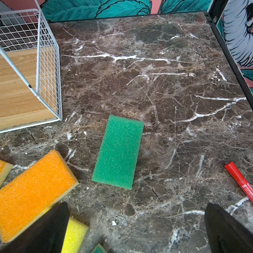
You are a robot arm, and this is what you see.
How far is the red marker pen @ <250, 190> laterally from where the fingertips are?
194mm right
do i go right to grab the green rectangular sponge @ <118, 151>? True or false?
false
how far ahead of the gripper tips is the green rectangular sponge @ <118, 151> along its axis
about 148mm
